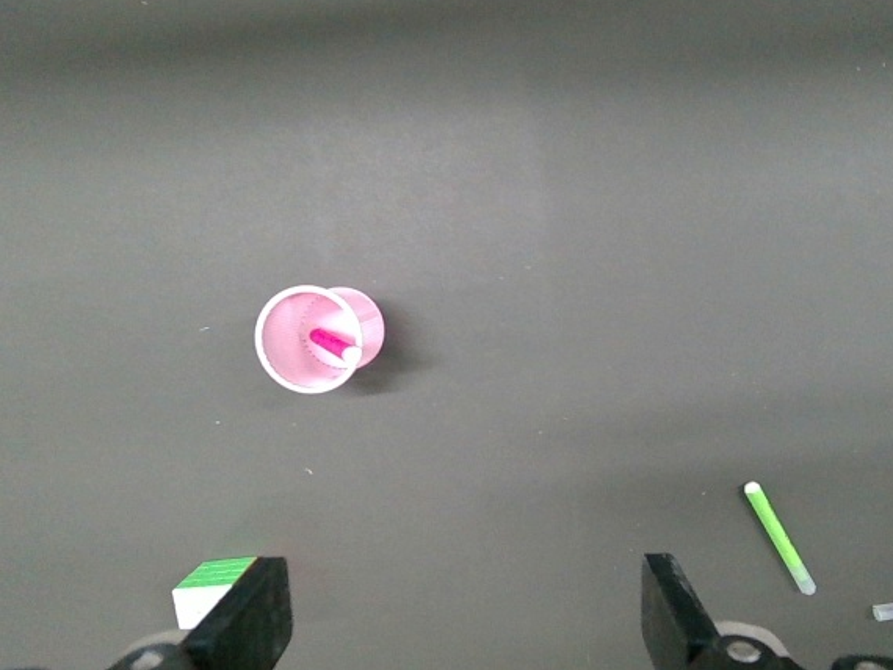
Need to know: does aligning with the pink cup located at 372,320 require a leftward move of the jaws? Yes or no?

Yes.

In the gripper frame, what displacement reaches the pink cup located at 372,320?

Left: 114mm; up: 69mm; forward: 405mm.

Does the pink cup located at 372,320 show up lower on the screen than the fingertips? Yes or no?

No.

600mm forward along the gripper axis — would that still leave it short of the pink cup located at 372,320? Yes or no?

No.

